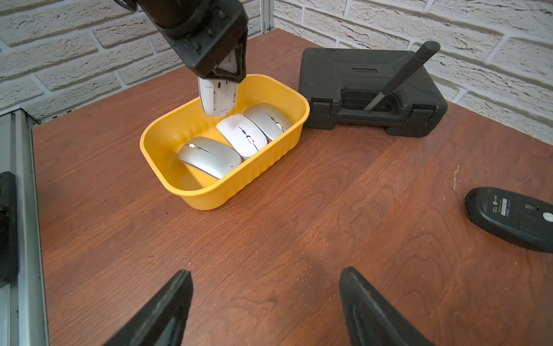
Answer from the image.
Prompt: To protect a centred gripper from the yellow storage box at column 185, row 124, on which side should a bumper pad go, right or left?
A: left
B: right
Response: A

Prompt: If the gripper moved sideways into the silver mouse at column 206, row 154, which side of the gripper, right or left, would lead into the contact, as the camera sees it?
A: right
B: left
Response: B

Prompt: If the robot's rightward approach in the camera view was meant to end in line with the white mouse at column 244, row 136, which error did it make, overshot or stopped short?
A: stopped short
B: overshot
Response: B

